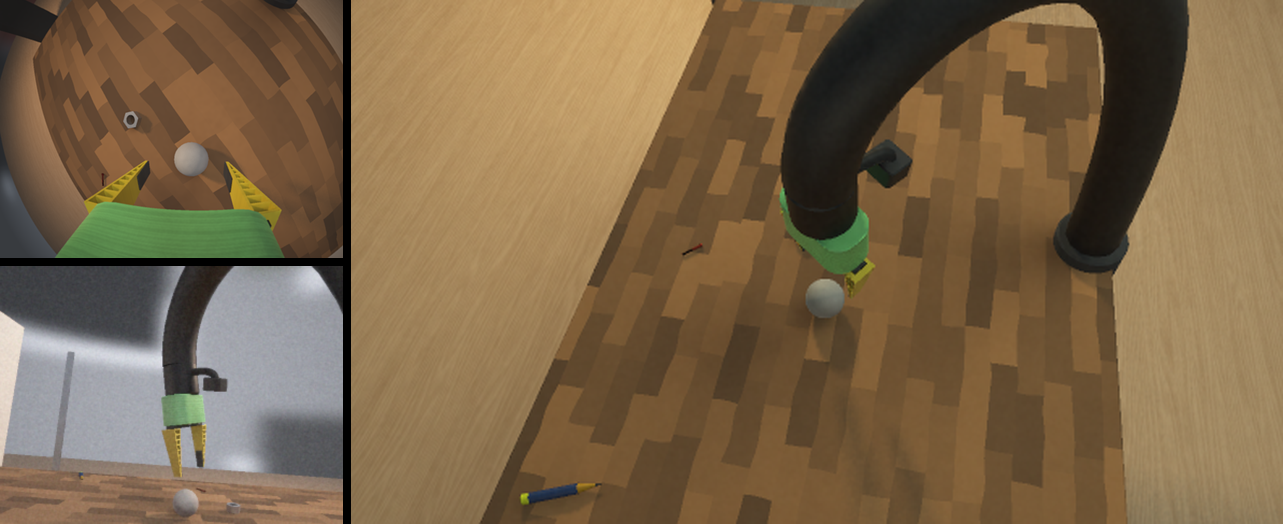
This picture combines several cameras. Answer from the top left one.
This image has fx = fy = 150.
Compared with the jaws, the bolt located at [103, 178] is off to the left.
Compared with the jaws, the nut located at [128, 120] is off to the left.
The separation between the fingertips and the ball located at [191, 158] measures 36 millimeters.
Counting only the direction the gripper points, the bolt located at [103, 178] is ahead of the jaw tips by 90 millimeters.
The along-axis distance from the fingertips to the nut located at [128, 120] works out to 94 millimeters.
